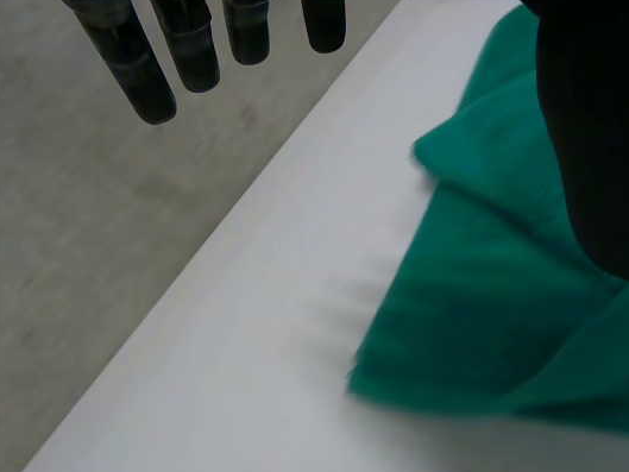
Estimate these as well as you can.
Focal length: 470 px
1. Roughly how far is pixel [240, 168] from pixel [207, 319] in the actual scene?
The Euclidean distance from pixel [240, 168] to pixel [207, 319] measures 31.1 centimeters.
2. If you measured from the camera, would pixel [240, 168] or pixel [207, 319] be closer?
Looking at pixel [240, 168] and pixel [207, 319], what sits nearer the lens is pixel [207, 319].
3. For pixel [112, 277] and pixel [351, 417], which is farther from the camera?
Ranking pixel [112, 277] and pixel [351, 417] by depth, the farther comes out as pixel [112, 277].
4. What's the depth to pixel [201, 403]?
From where the picture was taken, pixel [201, 403] is about 38.0 centimeters away.
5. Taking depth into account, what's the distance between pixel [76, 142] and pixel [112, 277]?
The real-world distance between pixel [76, 142] and pixel [112, 277] is approximately 18.5 centimeters.
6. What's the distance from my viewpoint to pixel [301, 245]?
The camera sees pixel [301, 245] at a depth of 44.9 centimeters.
